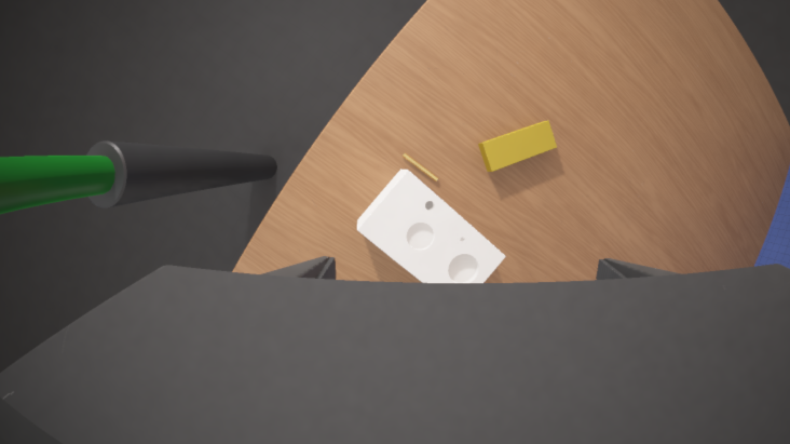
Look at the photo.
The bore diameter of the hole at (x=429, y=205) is 1.0 cm.
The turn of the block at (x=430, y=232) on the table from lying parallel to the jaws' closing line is 40°.
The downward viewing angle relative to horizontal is 80°.
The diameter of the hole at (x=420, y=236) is 3.0 cm.
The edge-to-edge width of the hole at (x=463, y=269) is 3.6 cm.
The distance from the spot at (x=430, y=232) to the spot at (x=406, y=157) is 10.2 cm.
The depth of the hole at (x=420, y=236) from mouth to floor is 0.4 cm.
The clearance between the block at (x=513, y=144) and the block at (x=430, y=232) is 7.0 cm.
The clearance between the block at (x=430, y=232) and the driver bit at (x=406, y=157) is 1.3 cm.
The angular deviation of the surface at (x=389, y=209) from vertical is 90°.
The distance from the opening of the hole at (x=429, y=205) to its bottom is 0.9 cm.
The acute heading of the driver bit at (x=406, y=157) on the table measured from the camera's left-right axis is 36°.
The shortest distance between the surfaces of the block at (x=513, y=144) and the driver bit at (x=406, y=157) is 6.3 cm.
